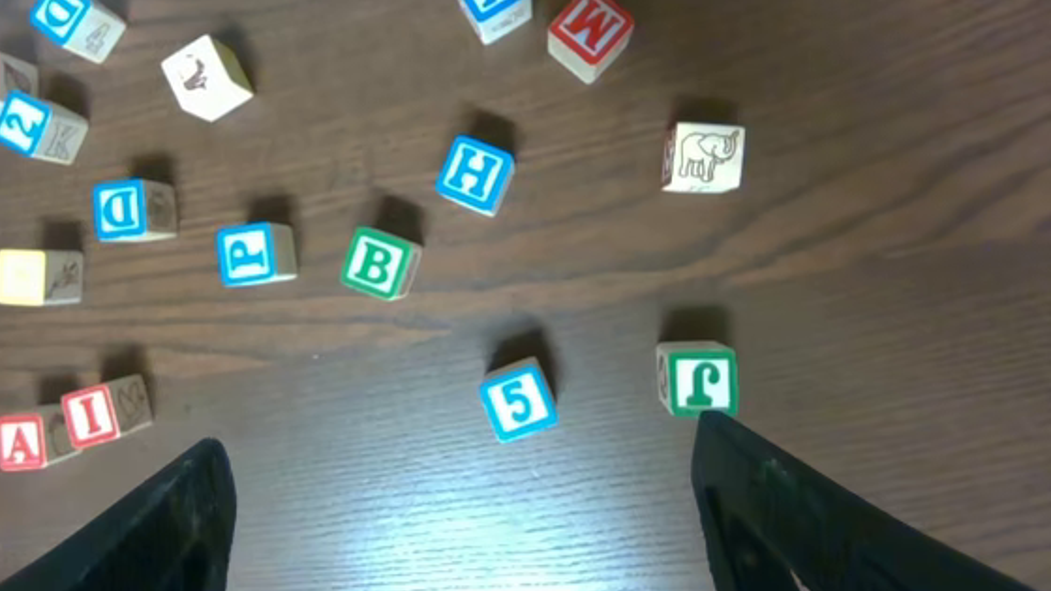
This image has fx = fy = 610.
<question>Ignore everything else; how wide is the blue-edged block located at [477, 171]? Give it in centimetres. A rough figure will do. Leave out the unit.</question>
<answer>3</answer>
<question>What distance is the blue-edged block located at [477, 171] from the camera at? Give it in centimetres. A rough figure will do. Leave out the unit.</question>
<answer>30</answer>
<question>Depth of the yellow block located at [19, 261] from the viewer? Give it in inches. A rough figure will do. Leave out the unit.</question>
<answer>13</answer>
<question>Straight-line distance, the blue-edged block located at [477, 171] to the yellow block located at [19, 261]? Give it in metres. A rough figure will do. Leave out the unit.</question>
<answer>0.26</answer>
